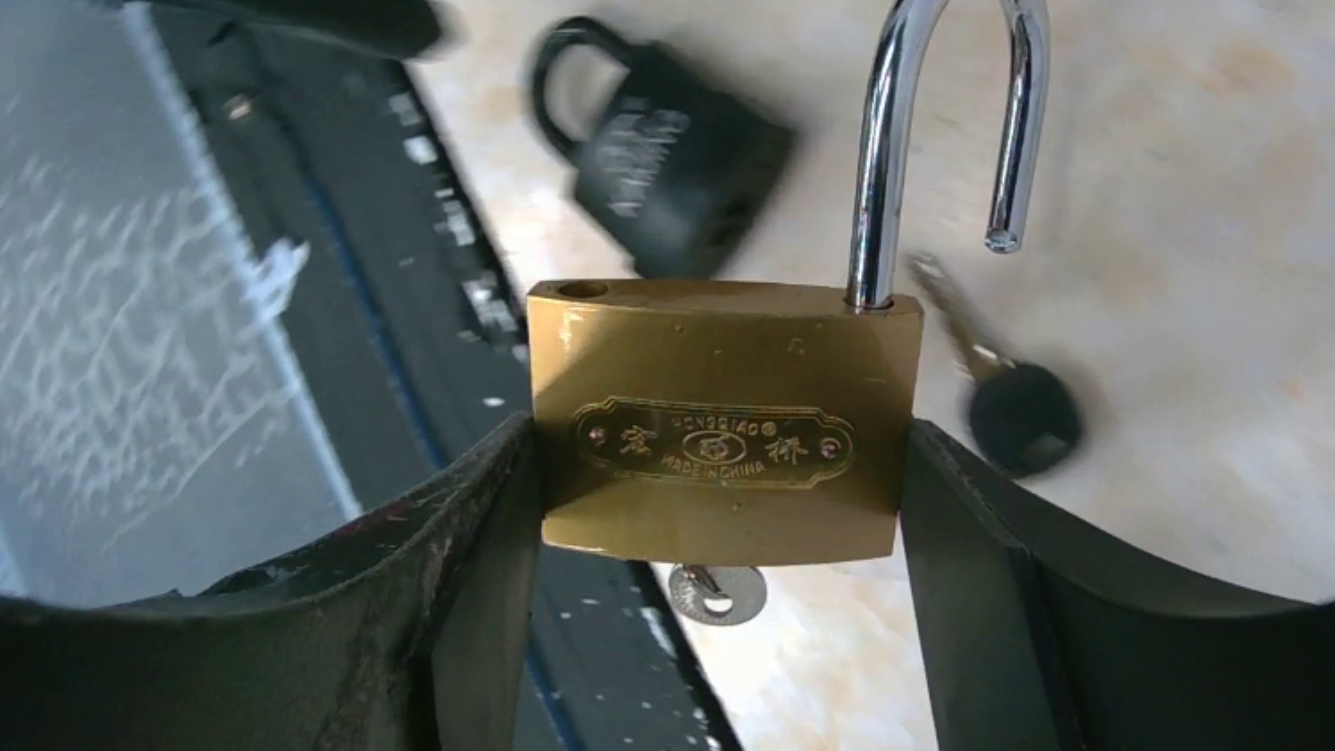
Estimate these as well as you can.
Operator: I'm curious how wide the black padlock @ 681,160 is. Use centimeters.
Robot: Roughly 5 cm.
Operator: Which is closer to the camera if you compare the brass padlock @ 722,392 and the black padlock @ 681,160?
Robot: That's the brass padlock.
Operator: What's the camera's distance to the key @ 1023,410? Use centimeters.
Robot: Looks like 19 cm.
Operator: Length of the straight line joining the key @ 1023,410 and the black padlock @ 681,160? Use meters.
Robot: Just about 0.11 m.
